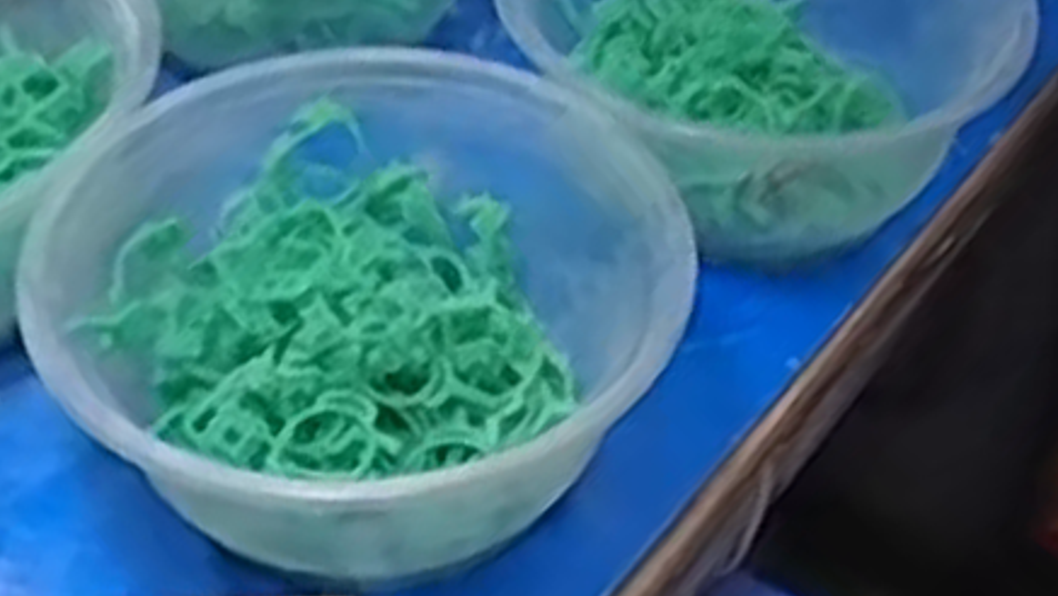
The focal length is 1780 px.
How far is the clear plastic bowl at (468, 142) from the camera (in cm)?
39.7
